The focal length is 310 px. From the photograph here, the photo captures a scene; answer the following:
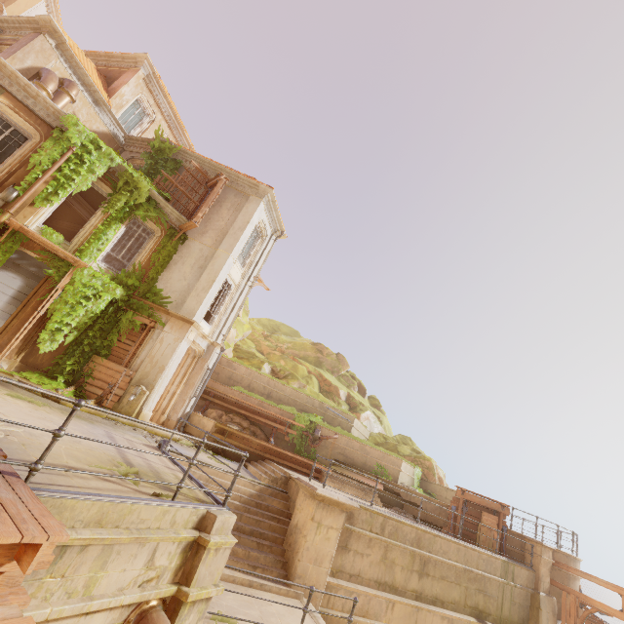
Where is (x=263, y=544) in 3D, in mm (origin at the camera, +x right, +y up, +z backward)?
(-1374, -6620, -8883)

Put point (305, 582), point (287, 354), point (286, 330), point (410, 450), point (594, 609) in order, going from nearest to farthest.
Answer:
point (305, 582), point (594, 609), point (410, 450), point (287, 354), point (286, 330)

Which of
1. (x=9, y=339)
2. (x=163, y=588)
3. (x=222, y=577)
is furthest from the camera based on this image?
(x=9, y=339)

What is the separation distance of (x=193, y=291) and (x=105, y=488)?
437 inches

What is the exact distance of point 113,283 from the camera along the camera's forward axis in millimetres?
13242

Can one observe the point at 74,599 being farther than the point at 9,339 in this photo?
No

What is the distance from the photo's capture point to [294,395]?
65.6ft

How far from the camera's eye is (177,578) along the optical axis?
481 cm

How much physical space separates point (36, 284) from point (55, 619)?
39.6ft

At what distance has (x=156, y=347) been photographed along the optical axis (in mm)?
13297

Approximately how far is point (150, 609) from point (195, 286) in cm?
1210

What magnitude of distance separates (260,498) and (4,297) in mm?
11492

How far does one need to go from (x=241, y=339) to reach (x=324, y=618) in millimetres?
22851

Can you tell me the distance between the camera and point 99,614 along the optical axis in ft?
12.8

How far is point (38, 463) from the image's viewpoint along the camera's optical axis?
3385 millimetres

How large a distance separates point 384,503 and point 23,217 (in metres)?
19.7

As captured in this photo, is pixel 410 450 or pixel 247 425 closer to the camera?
pixel 247 425

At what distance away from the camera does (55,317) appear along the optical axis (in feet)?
38.6

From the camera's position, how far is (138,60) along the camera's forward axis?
57.1 feet

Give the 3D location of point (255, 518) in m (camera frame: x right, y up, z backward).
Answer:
(-1.71, -6.30, -9.54)

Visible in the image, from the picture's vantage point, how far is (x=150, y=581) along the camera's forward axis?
443 cm

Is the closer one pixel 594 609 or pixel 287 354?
pixel 594 609

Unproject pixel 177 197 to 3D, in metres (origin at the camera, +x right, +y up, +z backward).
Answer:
(-7.01, 5.99, -16.31)
